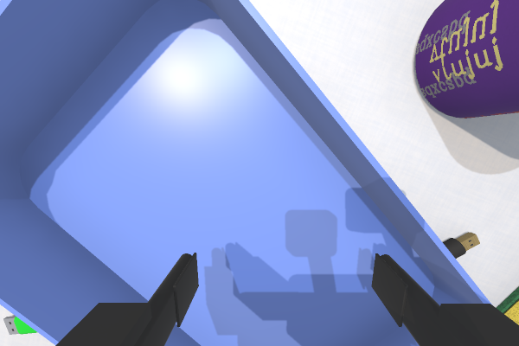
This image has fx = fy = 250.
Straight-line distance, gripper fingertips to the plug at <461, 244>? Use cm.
About 12.9 centimeters.
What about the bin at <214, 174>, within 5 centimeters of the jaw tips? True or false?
False.
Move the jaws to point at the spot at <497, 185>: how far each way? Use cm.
15.2 centimeters to the right, 3.7 centimeters up.
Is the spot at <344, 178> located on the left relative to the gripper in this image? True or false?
False.
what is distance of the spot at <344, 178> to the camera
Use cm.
About 16.8 centimeters.
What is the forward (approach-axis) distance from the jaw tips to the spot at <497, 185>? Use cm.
About 4.9 centimeters.
